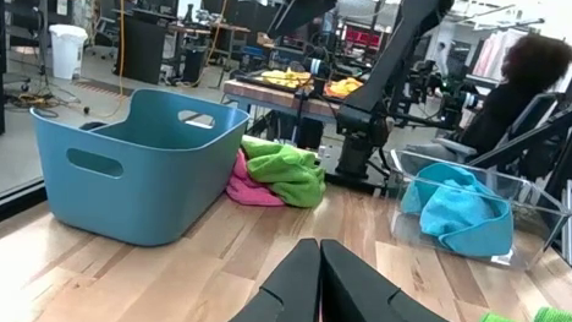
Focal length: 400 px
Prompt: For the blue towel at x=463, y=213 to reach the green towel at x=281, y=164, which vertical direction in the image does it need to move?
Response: up

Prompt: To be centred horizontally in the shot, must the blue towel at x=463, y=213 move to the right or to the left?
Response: left

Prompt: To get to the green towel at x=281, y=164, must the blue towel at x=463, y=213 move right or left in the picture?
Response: left

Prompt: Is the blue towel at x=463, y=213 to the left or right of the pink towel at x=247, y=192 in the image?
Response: right

